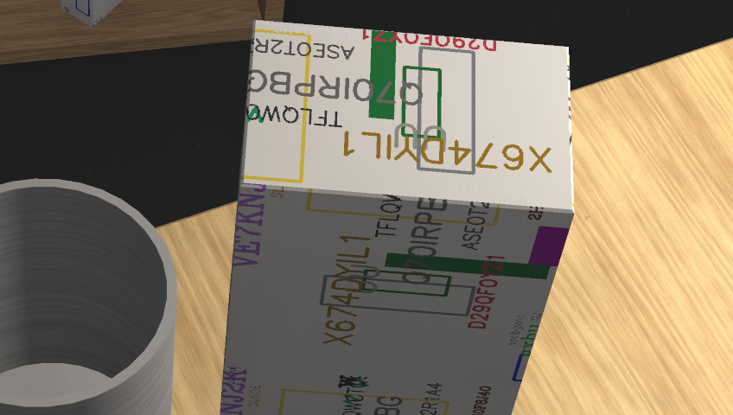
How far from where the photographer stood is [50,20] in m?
1.97

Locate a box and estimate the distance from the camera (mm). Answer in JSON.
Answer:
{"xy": [394, 221], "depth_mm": 614}

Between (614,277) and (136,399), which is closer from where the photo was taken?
(136,399)

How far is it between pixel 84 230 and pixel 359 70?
10.8 cm

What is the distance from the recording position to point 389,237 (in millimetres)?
621

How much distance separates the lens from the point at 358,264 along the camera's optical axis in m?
0.63

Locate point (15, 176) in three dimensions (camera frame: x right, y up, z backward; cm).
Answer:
(-31.1, 2.7, -189.0)

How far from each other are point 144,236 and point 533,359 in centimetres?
17.7

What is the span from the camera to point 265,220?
61.5cm

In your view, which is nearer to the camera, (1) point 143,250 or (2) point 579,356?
(1) point 143,250

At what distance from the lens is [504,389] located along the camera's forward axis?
69.0 centimetres

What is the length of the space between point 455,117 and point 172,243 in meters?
0.19

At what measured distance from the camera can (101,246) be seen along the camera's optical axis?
0.68 meters

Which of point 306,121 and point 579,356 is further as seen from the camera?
point 579,356

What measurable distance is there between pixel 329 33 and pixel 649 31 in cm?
145.8

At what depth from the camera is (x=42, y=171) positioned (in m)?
1.90

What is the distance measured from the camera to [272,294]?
0.65 metres

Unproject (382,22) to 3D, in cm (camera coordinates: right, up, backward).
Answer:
(1.5, 17.6, -203.5)
